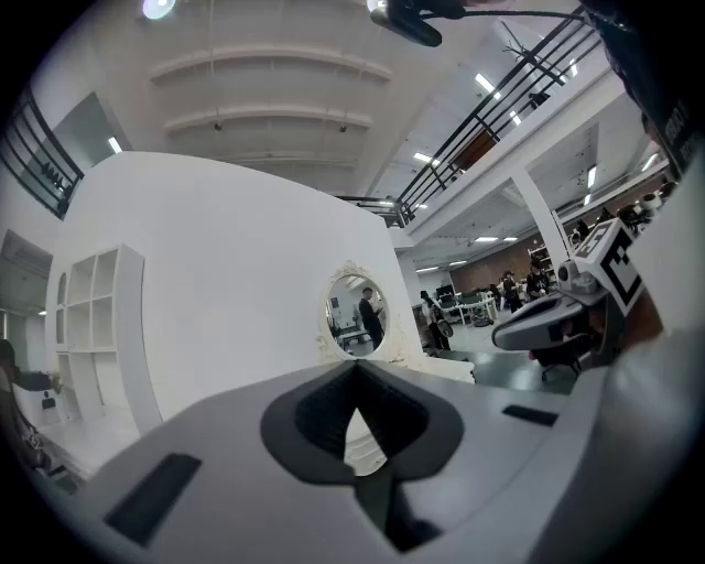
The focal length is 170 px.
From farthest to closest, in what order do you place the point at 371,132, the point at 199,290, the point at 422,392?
the point at 371,132, the point at 199,290, the point at 422,392

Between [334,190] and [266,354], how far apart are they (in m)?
5.026

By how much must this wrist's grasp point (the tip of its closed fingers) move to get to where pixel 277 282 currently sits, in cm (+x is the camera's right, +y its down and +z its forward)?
(-47.9, -4.2, 87.2)

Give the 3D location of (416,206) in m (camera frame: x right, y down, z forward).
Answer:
(1.473, -1.714, 3.530)

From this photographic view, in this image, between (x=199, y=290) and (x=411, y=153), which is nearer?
(x=199, y=290)

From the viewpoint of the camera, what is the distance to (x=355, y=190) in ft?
15.948

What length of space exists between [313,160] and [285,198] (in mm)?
3845

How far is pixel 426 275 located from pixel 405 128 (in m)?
5.027

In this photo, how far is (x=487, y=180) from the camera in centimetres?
194.9

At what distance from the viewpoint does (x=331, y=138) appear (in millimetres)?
3450

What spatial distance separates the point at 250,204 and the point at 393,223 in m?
3.637

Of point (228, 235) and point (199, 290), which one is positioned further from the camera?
point (228, 235)

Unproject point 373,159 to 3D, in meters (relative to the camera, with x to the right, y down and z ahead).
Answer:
(0.554, -3.231, 3.841)

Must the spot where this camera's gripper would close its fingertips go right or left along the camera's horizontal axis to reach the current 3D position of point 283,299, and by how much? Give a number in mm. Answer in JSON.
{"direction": "left", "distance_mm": 432}

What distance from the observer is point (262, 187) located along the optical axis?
1.101 m

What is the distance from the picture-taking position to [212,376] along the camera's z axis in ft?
2.272

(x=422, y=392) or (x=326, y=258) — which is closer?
(x=422, y=392)

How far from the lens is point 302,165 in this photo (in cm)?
408.8

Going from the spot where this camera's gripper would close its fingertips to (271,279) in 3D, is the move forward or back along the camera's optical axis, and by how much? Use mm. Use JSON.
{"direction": "forward", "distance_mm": 864}

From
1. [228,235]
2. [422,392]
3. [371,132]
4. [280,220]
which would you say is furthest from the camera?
[371,132]

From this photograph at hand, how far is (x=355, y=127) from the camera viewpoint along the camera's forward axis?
10.725 feet

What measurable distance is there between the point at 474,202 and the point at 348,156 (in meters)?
3.662

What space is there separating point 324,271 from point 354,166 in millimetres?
4856

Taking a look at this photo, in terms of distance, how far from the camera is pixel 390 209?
13.119 ft

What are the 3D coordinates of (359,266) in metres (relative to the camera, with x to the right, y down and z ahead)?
(0.046, -0.103, 1.166)

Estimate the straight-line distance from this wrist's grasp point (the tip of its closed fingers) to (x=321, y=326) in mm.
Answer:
932

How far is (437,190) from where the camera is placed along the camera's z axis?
3.015 meters
